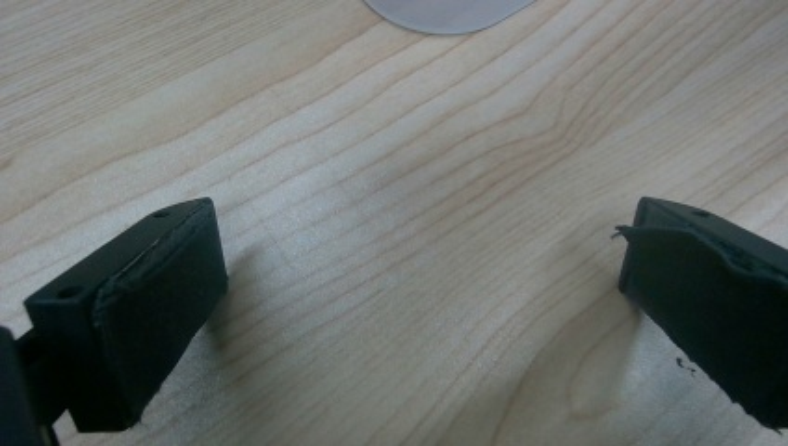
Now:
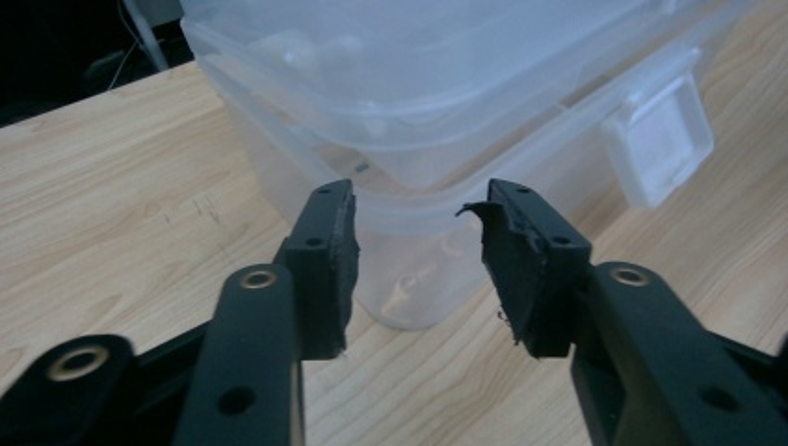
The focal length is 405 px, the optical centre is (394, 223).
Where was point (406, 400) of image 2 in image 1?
[426, 132]
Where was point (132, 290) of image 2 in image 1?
out of view
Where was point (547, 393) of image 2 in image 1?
[668, 140]
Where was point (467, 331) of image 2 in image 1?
[537, 44]
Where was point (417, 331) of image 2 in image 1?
[451, 37]
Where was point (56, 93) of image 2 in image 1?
out of view
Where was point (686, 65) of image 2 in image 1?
out of view
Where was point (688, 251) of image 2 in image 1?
out of view
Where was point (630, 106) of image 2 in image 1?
out of view
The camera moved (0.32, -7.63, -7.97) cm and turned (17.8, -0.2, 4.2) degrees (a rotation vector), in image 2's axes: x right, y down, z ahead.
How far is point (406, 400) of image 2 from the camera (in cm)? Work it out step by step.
In image 1: (426, 132)
Lens distortion: small
With the camera's turn undone = (426, 132) rotated by (-17.8, 0.2, -4.2) degrees = (425, 257)
Shift in y = 257 - 400 = -143 px
Pixels from centre = 257 - 223 = 34 px
Depth = (focal length * move down - pixels from centre * move ahead) / shift = (405 * (-7.63) - 34 * (-7.97)) / (-143) = (-3090.15 - (-270.98)) / (-143) = -2819.17 / (-143) = 19.7 cm
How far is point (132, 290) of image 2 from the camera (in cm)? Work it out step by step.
In image 1: out of view, so can't triangulate
Depth: about 23.8 cm
